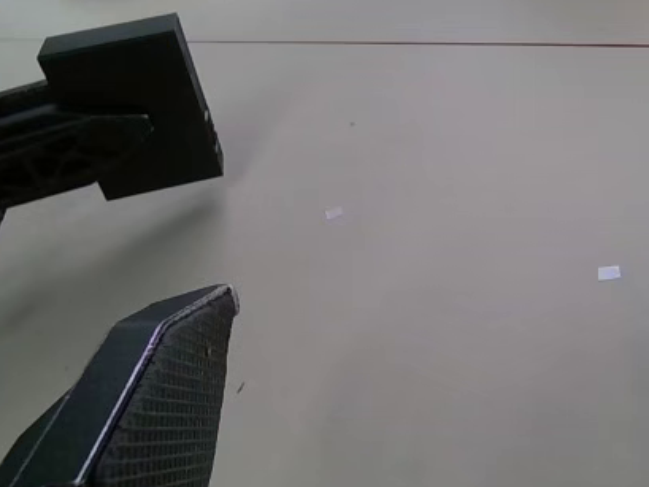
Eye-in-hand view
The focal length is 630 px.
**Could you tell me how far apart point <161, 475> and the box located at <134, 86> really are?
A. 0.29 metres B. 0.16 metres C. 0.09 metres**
B. 0.16 metres

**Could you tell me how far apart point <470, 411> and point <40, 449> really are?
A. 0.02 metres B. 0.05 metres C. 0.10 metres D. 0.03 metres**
C. 0.10 metres

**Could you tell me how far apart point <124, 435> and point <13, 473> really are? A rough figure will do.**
0.01 metres.

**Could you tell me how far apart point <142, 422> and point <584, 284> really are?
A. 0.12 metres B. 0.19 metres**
A. 0.12 metres

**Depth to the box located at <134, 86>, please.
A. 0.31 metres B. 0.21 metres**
B. 0.21 metres

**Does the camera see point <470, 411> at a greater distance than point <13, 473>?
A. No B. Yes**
B. Yes

